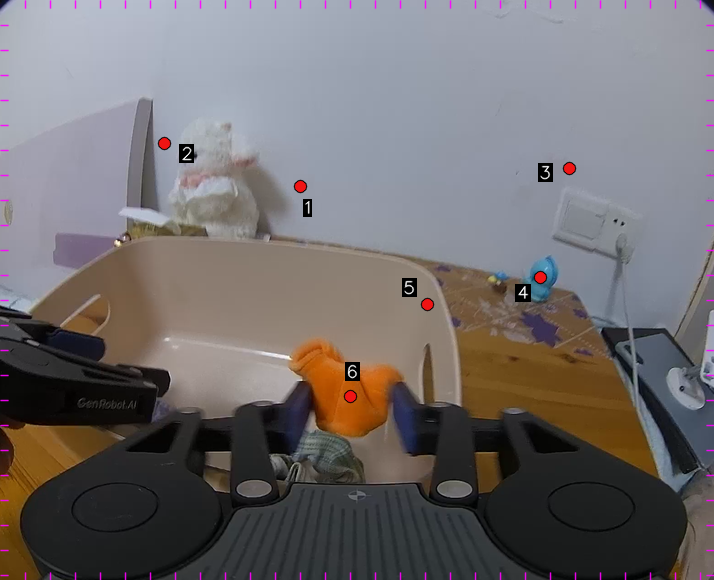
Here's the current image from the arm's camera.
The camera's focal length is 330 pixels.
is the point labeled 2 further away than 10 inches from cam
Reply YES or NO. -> YES.
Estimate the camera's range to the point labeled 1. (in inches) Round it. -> 22 inches.
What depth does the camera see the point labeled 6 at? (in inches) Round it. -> 5 inches.
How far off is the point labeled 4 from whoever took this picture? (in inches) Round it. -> 18 inches.
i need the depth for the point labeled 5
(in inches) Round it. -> 10 inches.
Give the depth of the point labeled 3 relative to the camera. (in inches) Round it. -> 17 inches.
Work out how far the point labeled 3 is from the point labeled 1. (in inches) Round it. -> 18 inches.
